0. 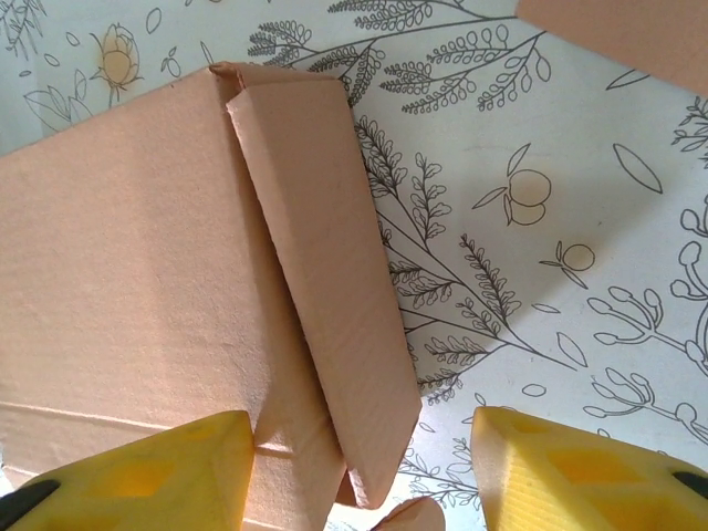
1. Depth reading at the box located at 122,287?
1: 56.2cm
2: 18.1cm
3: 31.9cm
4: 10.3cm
4
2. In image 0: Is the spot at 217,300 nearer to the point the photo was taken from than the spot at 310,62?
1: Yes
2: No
1
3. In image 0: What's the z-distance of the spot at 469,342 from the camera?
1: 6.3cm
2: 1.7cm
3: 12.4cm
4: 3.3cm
3
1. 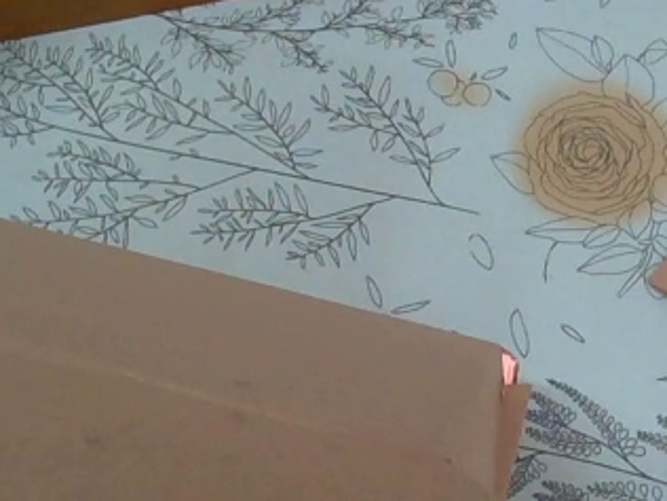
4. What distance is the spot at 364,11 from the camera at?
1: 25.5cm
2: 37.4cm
1
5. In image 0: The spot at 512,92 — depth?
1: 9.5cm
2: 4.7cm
1
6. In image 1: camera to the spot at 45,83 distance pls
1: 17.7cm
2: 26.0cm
2
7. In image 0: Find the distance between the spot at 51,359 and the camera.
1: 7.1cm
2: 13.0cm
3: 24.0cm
2
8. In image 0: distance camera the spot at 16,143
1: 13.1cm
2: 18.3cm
2
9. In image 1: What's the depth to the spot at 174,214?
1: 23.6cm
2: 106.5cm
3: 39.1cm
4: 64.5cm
1
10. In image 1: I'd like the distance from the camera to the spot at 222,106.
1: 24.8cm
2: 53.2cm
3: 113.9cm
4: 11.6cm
1
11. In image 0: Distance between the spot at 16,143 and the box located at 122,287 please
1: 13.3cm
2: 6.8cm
1
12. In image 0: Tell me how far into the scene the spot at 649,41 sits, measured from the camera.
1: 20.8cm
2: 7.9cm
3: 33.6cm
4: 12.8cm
2
